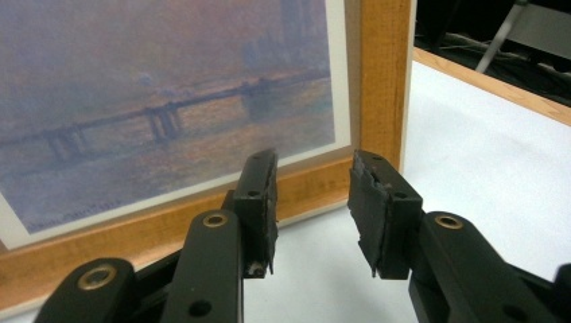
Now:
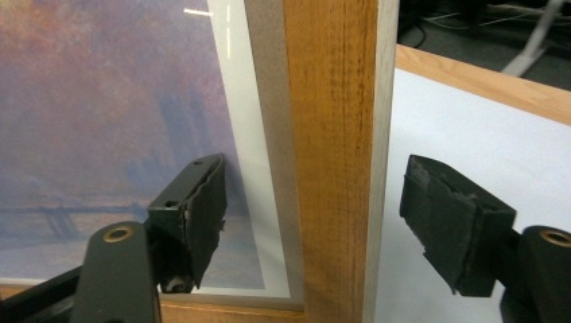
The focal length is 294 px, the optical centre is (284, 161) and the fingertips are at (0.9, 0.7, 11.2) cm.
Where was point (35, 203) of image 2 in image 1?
[140, 105]
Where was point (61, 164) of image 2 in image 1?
[180, 53]
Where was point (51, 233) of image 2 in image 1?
[151, 138]
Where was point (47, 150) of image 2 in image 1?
[170, 39]
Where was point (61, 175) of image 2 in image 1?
[177, 66]
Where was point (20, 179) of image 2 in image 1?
[130, 78]
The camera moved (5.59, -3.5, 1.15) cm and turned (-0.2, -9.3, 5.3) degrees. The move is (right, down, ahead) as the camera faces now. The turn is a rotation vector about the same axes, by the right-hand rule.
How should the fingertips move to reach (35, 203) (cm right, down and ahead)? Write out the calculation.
Same point in image 1: (140, 105)
Lens distortion: small
Corrected for the turn = (140, 105) rotated by (0.2, 9.3, -5.3) degrees = (191, 118)
Shift in x = 191 − 35 = 156 px
Pixels from centre = 191 − 284 = -93 px
Depth = (focal length × move right − pixels from centre × move ahead) / shift = (294 × 5.59 − (-93) × 1.15) / 156 = (1643.46 − (-106.95)) / 156 = 1750.41 / 156 = 11.2 cm
Right of the camera ≈ -9.6 cm
Down from the camera ≈ 1.7 cm
From the fingertips = (right, down, depth) − fingertips = (-9.6, 1.7, 11.2) − (0.9, 0.7, 11.2) = (-10.5, 1.0, 0.0) cm
Would closing now pinch that exact spot? no
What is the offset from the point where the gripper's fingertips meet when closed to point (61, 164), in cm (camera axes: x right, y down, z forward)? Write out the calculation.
Same point in image 1: (180, 53)
Lens distortion: small
Corrected for the turn = (180, 53) rotated by (0.2, 9.3, -5.3) degrees = (222, 64)
Shift in x = 222 − 61 = 161 px
Pixels from centre = 222 − 284 = -62 px
Depth = (focal length × move right − pixels from centre × move ahead) / shift = (294 × 5.59 − (-62) × 1.15) / 161 = (1643.46 − (-71.3)) / 161 = 1714.76 / 161 = 10.7 cm
Right of the camera ≈ -8.3 cm
Down from the camera ≈ 0.1 cm
From the fingertips = (right, down, depth) − fingertips = (-8.3, 0.1, 10.7) − (0.9, 0.7, 11.2) = (-9.2, -0.6, -0.5) cm
Would closing now pinch that exact spot? no
